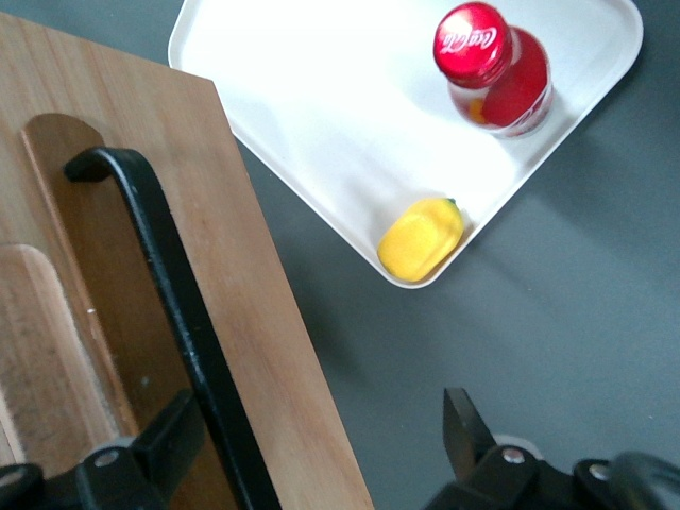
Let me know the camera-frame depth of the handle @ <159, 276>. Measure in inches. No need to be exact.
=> 5 in
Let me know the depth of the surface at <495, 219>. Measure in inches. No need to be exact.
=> 13 in
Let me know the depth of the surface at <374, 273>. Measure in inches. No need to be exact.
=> 16 in
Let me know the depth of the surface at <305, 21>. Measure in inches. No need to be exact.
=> 15 in
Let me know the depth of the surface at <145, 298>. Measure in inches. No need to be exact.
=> 6 in
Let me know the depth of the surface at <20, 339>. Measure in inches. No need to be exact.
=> 5 in
